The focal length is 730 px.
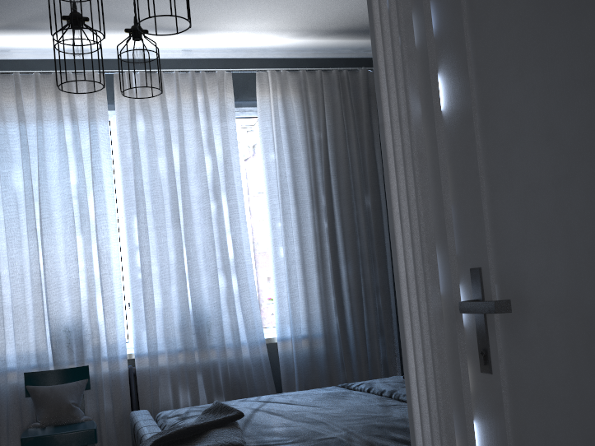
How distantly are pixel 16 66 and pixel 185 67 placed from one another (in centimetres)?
118

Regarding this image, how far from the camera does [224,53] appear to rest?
5.53m

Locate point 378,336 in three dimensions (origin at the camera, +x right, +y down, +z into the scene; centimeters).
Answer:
(60, 84, 536)

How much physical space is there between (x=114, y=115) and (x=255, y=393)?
90.3 inches

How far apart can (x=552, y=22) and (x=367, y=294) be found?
14.1 feet

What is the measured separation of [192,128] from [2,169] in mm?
1304

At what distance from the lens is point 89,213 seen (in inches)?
194

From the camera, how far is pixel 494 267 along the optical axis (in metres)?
1.41

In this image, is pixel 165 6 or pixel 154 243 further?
pixel 154 243

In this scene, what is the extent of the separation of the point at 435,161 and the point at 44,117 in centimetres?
394

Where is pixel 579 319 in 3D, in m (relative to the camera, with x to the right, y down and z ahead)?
(0.45, 0.16, 1.18)

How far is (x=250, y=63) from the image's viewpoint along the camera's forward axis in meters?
5.61

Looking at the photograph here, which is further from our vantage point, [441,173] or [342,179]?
[342,179]

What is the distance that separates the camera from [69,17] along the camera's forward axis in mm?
3424

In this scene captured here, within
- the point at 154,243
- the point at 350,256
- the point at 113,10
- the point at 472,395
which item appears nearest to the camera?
the point at 472,395

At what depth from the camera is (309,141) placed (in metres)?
5.41

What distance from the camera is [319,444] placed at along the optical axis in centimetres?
263

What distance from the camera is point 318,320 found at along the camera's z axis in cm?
530

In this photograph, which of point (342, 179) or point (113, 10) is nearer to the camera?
point (113, 10)

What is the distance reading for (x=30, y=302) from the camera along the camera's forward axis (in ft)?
15.6

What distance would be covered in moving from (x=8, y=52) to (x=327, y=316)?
2.90m

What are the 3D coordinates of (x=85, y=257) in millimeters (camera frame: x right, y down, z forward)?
(-1410, 228, 4824)

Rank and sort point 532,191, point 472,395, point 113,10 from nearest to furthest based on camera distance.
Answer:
point 532,191 → point 472,395 → point 113,10
